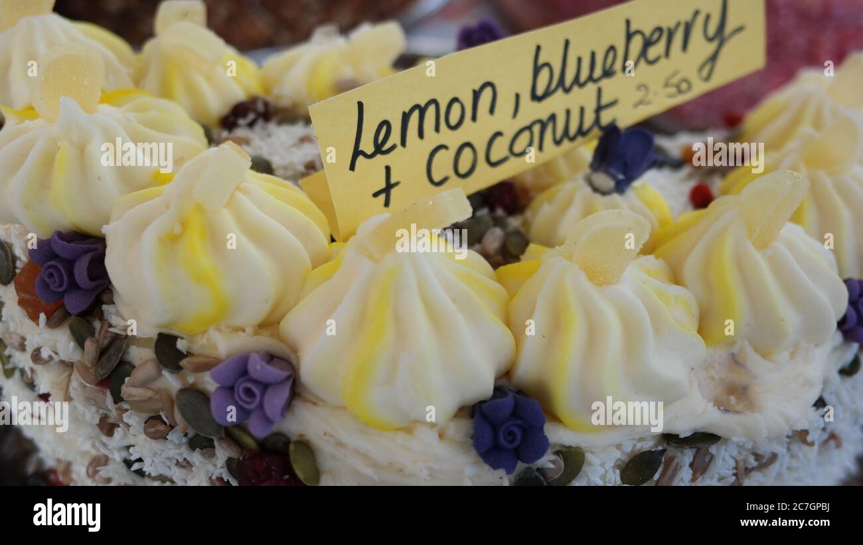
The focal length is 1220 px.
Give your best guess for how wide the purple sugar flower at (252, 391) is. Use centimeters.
About 1.7 centimeters.

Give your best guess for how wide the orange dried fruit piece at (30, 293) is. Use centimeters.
About 1.1 centimeters.

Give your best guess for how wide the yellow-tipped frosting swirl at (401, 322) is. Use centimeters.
About 4.1 centimeters.

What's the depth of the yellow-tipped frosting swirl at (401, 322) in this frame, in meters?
About 0.229 meters.

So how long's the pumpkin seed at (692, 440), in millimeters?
About 11 millimeters.

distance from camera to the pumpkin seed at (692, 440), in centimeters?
About 24.2 centimeters.

